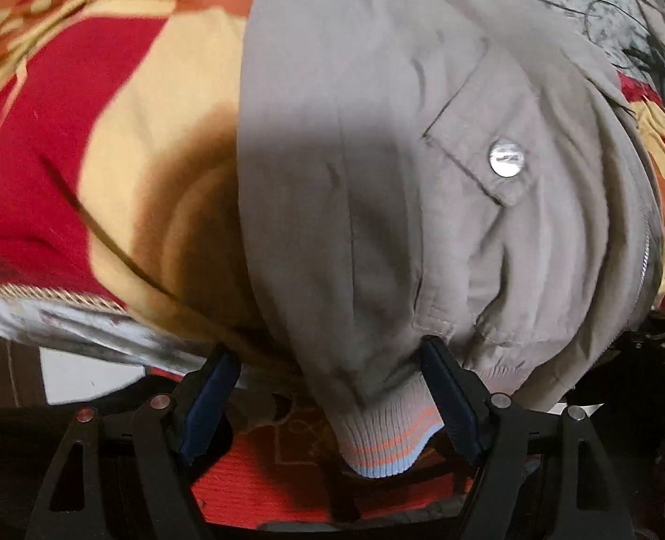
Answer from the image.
Prompt: What's the z-distance of point column 408, row 47 from the camera, in metres? Tell me briefly.
Response: Maybe 0.089 meters.

Prompt: what depth is point column 381, row 136 at
I need it in metres. Tell me briefly.
Response: Maybe 0.091 meters.

Prompt: Distance from camera: which is greater, point column 463, row 196 or point column 166, row 460? Tell me briefly.
Response: Point column 463, row 196 lies farther out.

Prompt: Checking: how far is point column 123, row 102 from my camera right now, in metres? Tell me briefly.
Response: Approximately 0.079 meters.

Prompt: What distance separates point column 330, row 18 from the camera, in metres? Tell me briefly.
Response: The camera is 0.082 meters from point column 330, row 18.

Prompt: how far point column 408, row 47 from point column 381, row 136
I need it in metres. Tell me briefly.
Response: It's about 0.046 meters.

